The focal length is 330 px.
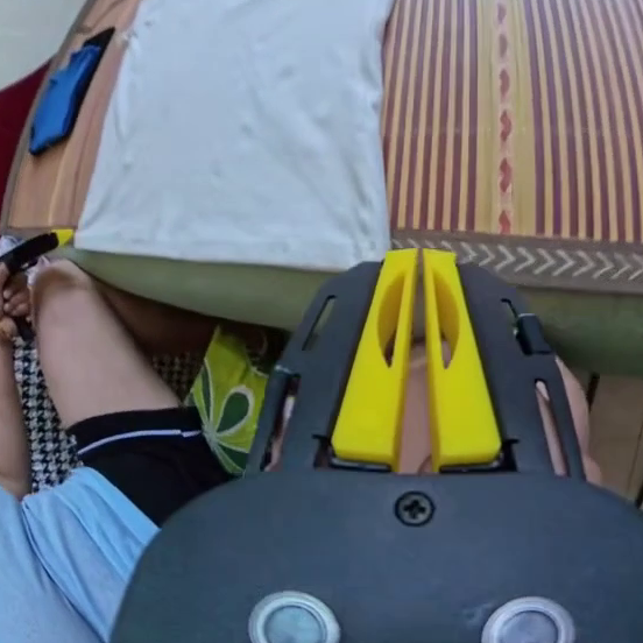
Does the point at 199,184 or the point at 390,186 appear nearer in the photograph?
the point at 390,186

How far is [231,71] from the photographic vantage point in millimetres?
358

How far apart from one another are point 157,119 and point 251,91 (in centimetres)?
21.1

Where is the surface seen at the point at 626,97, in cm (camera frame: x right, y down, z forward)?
(23.6, -17.6, 14.0)

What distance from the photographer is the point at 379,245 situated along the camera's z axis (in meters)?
0.274

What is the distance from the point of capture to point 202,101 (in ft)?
1.274

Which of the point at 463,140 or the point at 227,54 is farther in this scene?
the point at 227,54

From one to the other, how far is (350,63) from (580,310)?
1.047ft

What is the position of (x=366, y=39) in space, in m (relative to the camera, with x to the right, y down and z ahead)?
(0.027, -0.284, 0.253)

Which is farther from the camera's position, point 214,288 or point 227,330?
point 227,330

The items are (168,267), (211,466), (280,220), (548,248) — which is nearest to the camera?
(548,248)

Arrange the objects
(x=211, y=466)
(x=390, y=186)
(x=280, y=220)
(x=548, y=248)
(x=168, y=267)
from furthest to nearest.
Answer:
(x=211, y=466) > (x=168, y=267) > (x=280, y=220) > (x=390, y=186) > (x=548, y=248)

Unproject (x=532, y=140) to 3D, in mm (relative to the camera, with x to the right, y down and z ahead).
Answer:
(161, -141, 191)

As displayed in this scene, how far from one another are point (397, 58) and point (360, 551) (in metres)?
0.354

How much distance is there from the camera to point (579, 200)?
0.588 ft

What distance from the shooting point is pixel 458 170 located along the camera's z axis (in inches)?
9.02

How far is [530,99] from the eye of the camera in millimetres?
186

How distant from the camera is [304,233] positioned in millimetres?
312

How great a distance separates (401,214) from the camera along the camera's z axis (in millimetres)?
262

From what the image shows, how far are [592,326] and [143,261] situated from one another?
1.937 feet

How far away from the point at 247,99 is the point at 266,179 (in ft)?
0.396

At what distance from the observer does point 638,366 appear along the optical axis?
19.6 cm

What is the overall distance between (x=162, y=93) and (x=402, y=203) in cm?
46.6
